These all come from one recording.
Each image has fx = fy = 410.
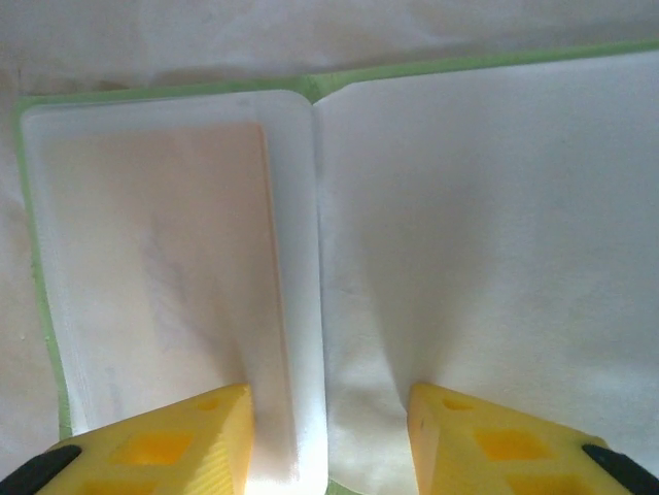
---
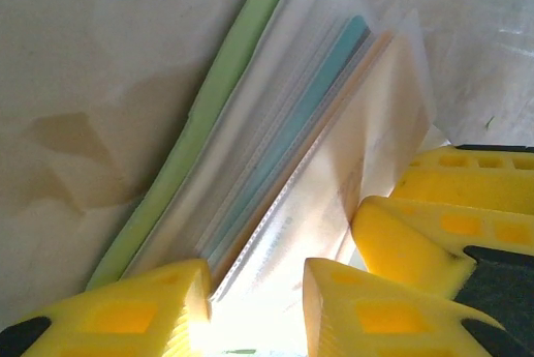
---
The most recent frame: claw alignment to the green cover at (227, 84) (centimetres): left: 0.6, then up: 4.3
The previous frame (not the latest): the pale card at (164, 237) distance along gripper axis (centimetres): 2.4
